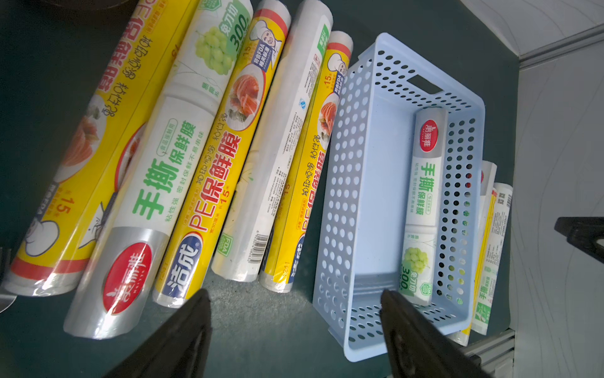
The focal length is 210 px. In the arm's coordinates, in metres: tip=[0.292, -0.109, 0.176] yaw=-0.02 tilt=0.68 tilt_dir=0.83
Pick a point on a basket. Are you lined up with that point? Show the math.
Basket: at (380, 103)
Spot straight below the gripper: (237, 241)
Offset right in the image ≈ 0.237 m
Offset up in the image ≈ 0.179 m
Image right, in the arm's axes = (cos(yaw), sin(yaw)) = (cos(-0.02), sin(-0.02)) = (1.000, -0.020)
Image up, in the arm's axes = (-sin(yaw), cos(yaw)) = (0.020, 1.000)
Move = offset right × image right + offset up × image up = 0.237 × (1.000, -0.020) + 0.179 × (0.020, 1.000) = (0.241, 0.174) m
Target = tip + move = (0.292, -0.109) + (0.241, 0.174) = (0.533, 0.065) m
Length of the move = √(0.241² + 0.174²) = 0.297 m
Lined up (within 0.02 m)? 0.297 ≥ 0.02, so no
